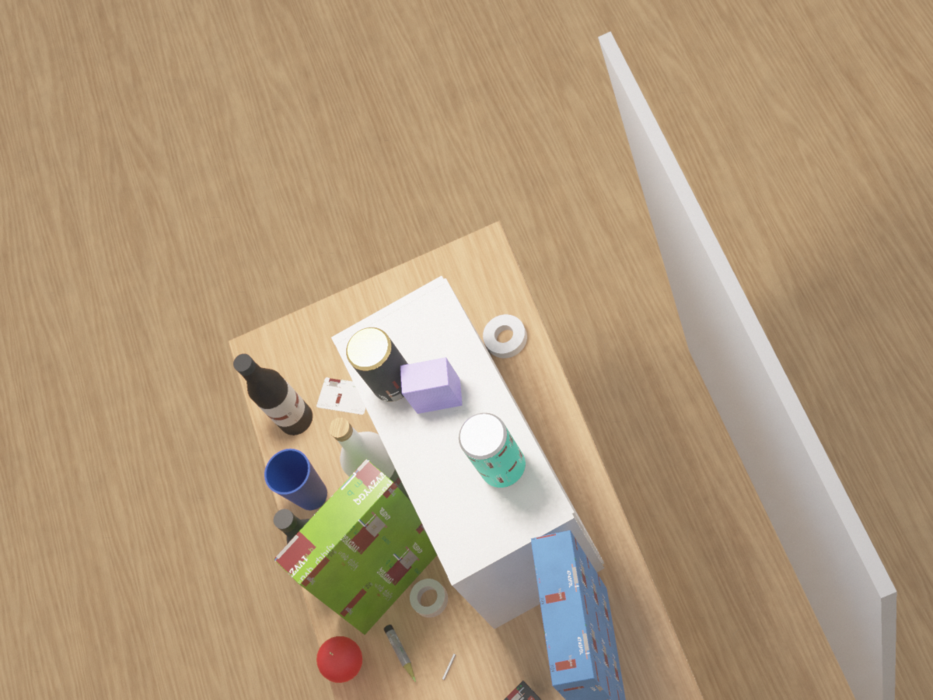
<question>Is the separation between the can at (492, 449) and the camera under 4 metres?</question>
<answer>yes</answer>
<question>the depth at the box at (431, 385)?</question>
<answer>around 2.05 metres</answer>
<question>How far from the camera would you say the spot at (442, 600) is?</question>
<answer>around 2.23 metres</answer>
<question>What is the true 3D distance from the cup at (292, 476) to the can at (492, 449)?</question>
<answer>around 0.53 metres</answer>
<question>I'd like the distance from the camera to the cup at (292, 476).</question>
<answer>around 2.36 metres</answer>
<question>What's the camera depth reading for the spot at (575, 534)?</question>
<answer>around 2.05 metres</answer>
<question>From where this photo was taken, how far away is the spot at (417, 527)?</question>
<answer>around 2.18 metres</answer>
